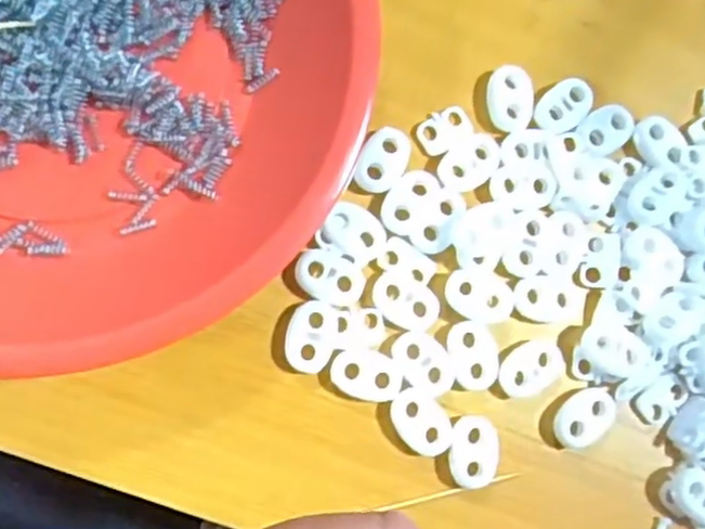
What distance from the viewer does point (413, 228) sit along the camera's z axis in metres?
0.24

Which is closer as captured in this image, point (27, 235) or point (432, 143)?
point (27, 235)

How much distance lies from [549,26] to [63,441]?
0.21m

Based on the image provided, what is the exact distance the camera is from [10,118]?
22.3cm

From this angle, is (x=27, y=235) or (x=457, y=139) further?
(x=457, y=139)

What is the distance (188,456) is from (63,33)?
0.13 metres

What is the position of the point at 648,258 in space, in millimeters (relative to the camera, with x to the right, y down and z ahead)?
(98, -2, 246)

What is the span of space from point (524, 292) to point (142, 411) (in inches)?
5.01

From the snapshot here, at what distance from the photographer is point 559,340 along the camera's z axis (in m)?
0.25

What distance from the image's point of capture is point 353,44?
0.729 feet

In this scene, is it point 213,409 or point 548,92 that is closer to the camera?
point 213,409

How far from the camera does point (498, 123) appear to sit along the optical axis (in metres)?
0.25

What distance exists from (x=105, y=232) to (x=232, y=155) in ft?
0.15

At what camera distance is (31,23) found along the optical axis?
22.3 cm

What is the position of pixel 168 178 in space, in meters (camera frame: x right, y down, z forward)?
(-0.058, -0.027, 0.232)

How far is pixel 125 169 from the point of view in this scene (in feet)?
0.76

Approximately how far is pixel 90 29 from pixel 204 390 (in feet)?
0.38

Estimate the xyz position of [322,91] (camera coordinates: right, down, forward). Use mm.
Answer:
(-9, -51, 221)

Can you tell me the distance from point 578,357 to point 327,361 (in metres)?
0.08

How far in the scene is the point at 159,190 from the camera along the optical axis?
0.23 metres

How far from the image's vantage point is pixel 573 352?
0.25m
